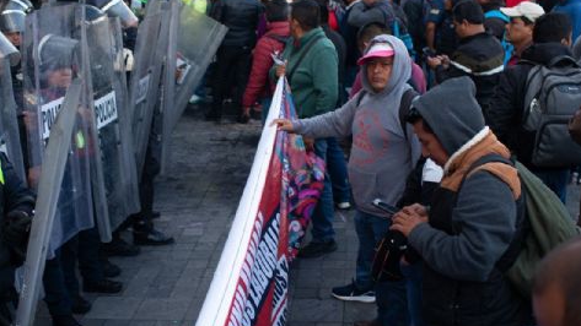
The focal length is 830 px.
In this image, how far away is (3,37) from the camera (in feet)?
17.0

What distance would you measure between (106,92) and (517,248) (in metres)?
3.25

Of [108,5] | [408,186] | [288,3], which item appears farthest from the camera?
[288,3]

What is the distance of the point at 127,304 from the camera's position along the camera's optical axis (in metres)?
5.56

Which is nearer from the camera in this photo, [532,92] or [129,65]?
[532,92]

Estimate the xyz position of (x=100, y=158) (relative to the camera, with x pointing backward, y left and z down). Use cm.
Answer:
(-521, 121, -3)

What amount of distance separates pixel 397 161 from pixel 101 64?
2117 mm

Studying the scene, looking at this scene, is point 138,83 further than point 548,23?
Yes

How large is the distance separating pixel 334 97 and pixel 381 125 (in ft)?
5.47

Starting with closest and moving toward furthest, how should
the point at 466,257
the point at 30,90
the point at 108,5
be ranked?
the point at 466,257 < the point at 30,90 < the point at 108,5

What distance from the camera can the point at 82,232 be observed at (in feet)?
18.3

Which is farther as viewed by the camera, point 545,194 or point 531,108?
point 531,108

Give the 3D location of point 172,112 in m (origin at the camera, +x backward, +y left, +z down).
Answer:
(-6.83, 0.97, -0.42)

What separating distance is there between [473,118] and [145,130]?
3802 mm

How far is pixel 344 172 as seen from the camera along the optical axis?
686cm

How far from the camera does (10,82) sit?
437 cm

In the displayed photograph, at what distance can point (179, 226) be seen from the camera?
23.1ft

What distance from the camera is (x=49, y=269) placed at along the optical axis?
16.0 feet

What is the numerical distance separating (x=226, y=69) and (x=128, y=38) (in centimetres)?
356

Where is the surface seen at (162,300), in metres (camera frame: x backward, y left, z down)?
(-5.59, 0.87, 0.94)

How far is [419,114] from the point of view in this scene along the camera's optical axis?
3.05 m

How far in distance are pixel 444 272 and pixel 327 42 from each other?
3.39 meters

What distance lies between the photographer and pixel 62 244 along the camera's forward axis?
4.91 m
